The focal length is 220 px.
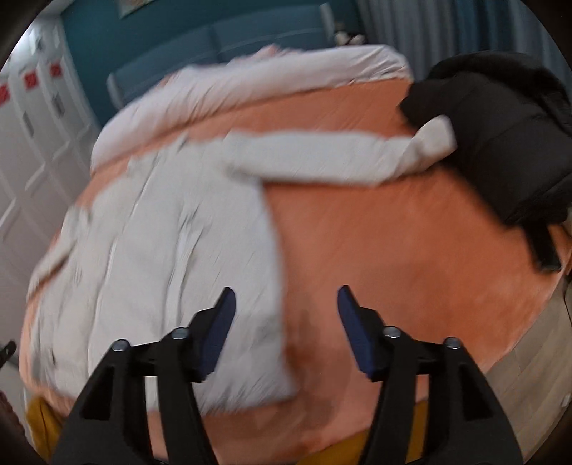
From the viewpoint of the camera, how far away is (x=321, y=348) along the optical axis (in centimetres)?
22.3

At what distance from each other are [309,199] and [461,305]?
30.3 cm

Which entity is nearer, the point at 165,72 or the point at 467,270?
the point at 467,270

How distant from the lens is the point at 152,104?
74.0 cm

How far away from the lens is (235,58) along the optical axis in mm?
1255

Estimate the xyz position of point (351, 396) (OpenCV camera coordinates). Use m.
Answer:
(0.068, 0.171, 0.176)

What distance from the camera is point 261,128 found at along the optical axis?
0.614 m

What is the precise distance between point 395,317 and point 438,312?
0.199ft

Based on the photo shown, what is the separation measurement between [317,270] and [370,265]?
7.3 centimetres

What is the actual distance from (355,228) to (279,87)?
727 mm

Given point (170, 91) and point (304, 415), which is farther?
point (170, 91)

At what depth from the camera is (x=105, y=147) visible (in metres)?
0.777

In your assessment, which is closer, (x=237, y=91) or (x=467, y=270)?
(x=467, y=270)

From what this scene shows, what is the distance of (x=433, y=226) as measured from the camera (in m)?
0.297

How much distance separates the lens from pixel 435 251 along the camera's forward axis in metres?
0.268

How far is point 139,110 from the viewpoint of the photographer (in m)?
0.748

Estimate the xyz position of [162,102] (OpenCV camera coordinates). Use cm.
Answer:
(-54.3, -57.0, 73.4)
